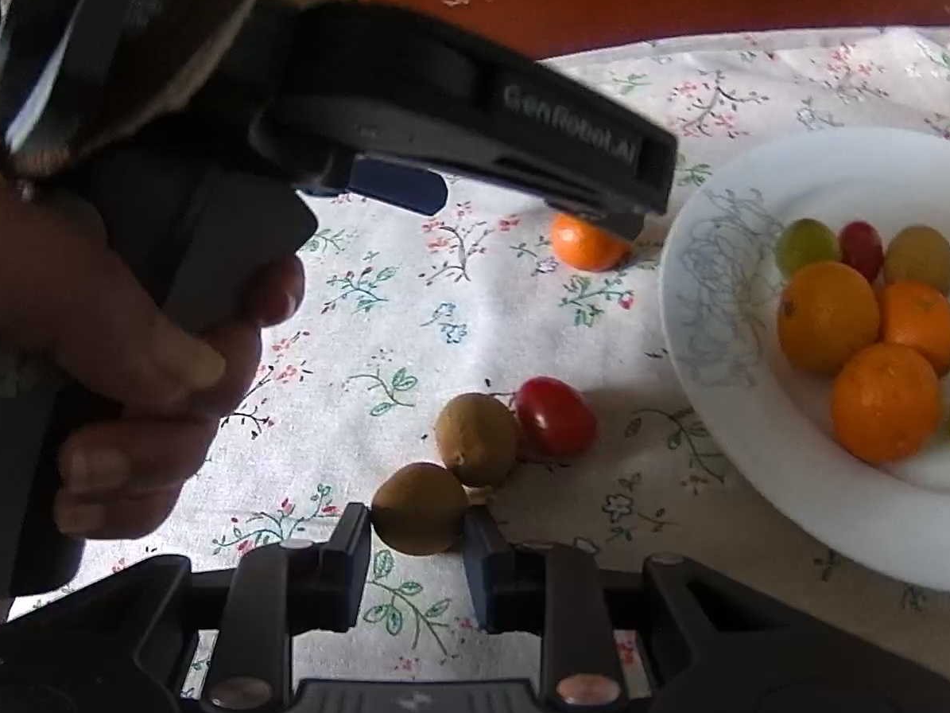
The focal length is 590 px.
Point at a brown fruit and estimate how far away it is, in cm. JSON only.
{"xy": [476, 431], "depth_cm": 17.3}
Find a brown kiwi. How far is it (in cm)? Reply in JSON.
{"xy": [419, 506], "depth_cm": 13.8}
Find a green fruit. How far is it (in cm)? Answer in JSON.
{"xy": [808, 240], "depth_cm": 15.5}
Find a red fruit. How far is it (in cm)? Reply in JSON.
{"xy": [860, 240], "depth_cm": 15.4}
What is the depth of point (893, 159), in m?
0.18
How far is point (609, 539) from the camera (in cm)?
15.7
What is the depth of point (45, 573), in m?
0.11
